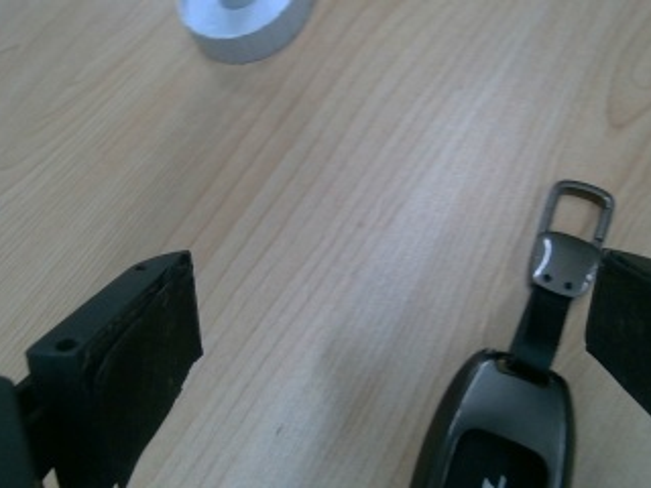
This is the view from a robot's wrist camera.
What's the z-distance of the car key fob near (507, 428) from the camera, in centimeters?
~12.2 cm.

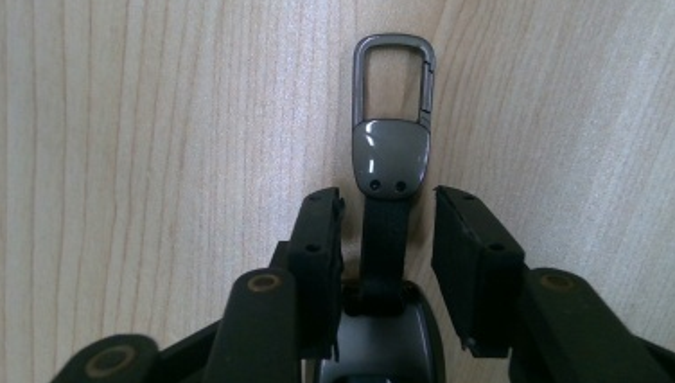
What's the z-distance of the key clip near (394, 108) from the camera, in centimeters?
~10.8 cm.

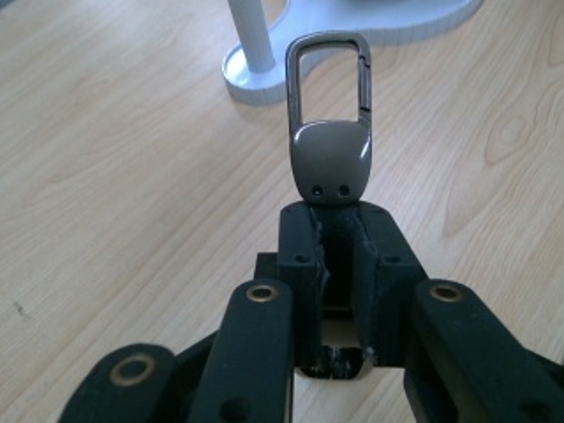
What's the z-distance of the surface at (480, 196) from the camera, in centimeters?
~21.6 cm.

